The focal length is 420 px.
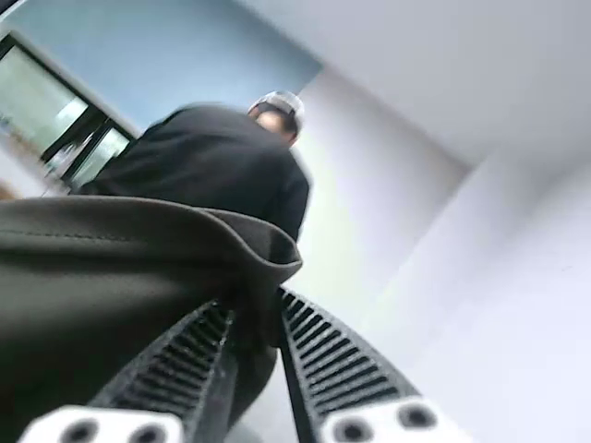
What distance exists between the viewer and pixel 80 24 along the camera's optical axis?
274.4cm

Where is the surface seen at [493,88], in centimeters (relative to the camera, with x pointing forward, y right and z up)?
(190.7, 92.1, 57.3)

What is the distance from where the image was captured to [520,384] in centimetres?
112.5

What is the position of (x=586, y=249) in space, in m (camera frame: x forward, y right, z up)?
(1.350, 0.954, -0.112)

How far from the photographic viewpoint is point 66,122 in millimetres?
2480

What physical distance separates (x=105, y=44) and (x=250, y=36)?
929 mm

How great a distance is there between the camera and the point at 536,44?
1.621m

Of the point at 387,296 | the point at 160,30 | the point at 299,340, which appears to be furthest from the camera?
the point at 160,30

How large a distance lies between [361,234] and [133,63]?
178.6 cm

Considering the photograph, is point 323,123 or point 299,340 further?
point 323,123

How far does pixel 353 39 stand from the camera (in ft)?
7.741

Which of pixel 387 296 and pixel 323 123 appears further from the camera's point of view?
pixel 323 123

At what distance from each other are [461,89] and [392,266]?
0.956 meters

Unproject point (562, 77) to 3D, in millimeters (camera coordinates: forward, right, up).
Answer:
(1630, 1059, 535)

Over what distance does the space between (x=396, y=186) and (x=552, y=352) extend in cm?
141.5

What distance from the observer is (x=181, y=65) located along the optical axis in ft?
8.792

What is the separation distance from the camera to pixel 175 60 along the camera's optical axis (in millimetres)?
2692

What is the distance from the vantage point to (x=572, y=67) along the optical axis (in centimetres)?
157.8

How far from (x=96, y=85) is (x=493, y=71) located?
7.290 feet

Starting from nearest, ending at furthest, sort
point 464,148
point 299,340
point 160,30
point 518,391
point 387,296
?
point 299,340
point 518,391
point 387,296
point 464,148
point 160,30

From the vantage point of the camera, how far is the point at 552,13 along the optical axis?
4.911ft

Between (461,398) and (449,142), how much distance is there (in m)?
1.489
